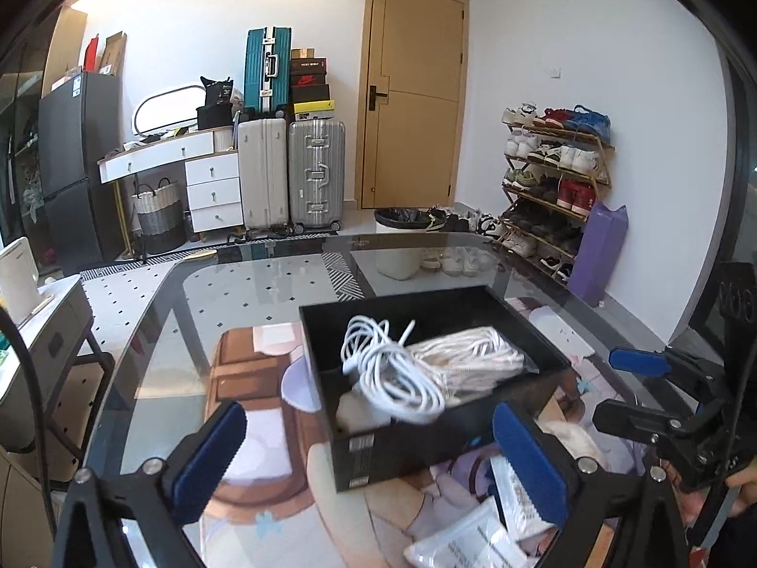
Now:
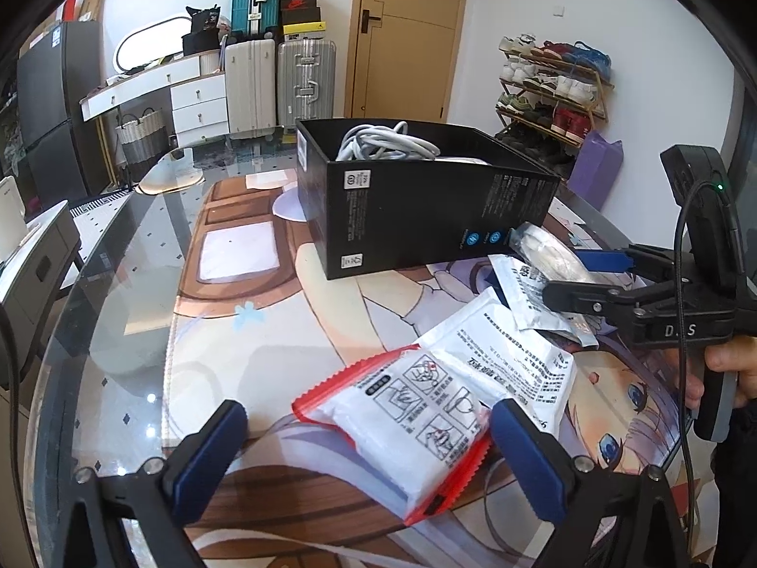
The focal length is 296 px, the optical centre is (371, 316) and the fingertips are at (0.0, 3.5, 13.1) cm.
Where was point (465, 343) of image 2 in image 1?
[452, 553]
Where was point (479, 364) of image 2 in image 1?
out of view
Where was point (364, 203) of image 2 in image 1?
[368, 451]
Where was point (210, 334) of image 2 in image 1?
[236, 541]
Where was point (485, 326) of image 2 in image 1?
[475, 537]
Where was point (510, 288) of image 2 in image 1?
[507, 499]
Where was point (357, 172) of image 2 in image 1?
[361, 437]
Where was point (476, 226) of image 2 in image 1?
[479, 430]
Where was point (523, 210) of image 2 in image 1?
[528, 402]
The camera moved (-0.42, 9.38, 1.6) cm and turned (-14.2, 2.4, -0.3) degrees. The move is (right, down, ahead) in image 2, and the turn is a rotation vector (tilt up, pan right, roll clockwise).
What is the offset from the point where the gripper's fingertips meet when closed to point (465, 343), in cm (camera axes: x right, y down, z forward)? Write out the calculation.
In image 1: (452, 553)
Lens distortion: too large to triangulate
Estimated depth ≈ 13.8 cm
Right of the camera ≈ 4.6 cm
Down from the camera ≈ 1.3 cm
Offset = (right, down, depth) - fingertips = (4.6, 1.3, 13.8) - (0.0, 3.5, 13.1) = (4.6, -2.2, 0.7) cm
Is that point where the fingertips would close? no
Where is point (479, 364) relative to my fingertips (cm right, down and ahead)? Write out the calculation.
In image 1: out of view, so can't triangulate
Estimated depth ≈ 12.9 cm
Right of the camera ≈ 5.0 cm
Down from the camera ≈ 2.2 cm
Offset = (right, down, depth) - fingertips = (5.0, 2.2, 12.9) - (0.0, 3.5, 13.1) = (5.0, -1.3, -0.2) cm
Is that point where the fingertips would close? no
